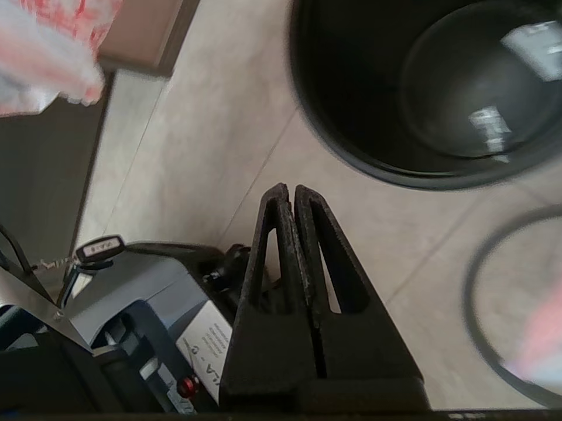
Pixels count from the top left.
Q: Which of these two is further from the camera: the spot at pixel (37,335), the spot at pixel (432,239)?
A: The spot at pixel (432,239).
Q: Which of these two is further from the camera: the spot at pixel (50,362), the spot at pixel (520,225)?
A: The spot at pixel (520,225).
Q: Which of these two is further from the camera: the spot at pixel (406,106), the spot at pixel (36,371)?
A: The spot at pixel (406,106).
Q: What distance is the spot at pixel (377,20) from the camera at in millimeters?
A: ~429 millimeters.
